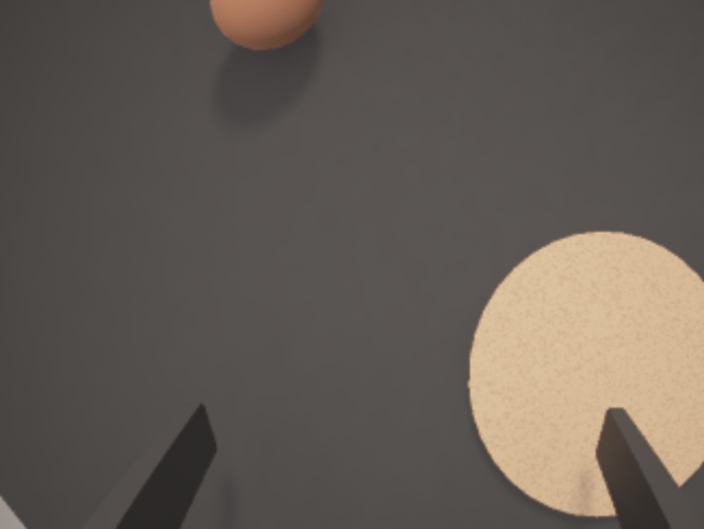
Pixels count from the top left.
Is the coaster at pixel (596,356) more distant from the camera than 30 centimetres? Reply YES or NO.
NO.

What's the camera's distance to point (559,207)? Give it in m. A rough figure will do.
0.14

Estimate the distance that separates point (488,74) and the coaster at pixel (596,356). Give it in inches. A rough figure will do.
4

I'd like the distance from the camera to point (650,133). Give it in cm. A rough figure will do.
14

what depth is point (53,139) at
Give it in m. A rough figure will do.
0.19

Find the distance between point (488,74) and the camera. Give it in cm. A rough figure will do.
15

